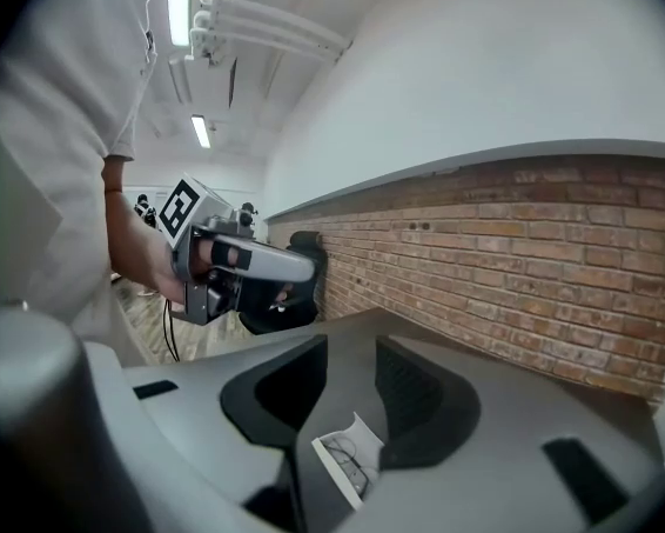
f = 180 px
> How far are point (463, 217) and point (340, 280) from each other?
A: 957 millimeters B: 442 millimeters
A
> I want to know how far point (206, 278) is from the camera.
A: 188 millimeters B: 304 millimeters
A
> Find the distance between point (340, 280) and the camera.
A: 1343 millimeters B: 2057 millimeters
A
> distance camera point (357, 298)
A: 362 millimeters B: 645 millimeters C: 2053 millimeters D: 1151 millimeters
D
